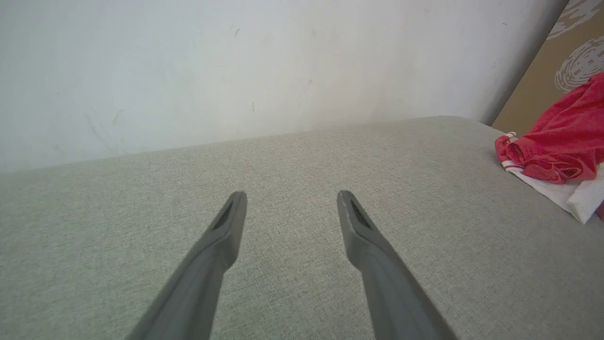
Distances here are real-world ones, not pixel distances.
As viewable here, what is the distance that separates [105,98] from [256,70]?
238 millimetres

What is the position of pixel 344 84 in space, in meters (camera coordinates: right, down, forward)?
(0.100, -0.179, 0.534)

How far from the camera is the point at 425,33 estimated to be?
56.1cm

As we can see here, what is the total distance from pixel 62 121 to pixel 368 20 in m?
0.560

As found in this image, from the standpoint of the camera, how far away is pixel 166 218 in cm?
19.1

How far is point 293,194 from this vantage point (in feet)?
0.746

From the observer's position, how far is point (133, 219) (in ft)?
0.615

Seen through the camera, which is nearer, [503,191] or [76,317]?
[76,317]

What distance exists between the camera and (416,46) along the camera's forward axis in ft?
1.865

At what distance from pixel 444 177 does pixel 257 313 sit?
24.7 cm

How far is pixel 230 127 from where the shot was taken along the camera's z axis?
0.462 meters

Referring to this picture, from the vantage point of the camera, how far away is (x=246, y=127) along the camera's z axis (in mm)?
478

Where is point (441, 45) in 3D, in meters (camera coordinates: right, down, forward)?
(0.376, -0.313, 0.609)

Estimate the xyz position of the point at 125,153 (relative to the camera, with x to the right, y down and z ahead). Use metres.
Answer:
(-0.304, -0.016, 0.398)

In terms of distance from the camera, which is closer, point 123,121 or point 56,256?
point 56,256

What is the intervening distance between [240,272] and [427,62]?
27.13 inches

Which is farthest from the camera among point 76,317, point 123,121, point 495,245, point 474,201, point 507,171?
point 123,121

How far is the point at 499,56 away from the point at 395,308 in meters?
1.041

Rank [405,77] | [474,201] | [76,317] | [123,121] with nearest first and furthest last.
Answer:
[76,317] < [474,201] < [123,121] < [405,77]

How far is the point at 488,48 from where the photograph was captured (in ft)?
2.330

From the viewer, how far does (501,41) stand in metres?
0.723

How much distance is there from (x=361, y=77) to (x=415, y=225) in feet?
1.398

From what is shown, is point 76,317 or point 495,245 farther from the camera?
point 495,245
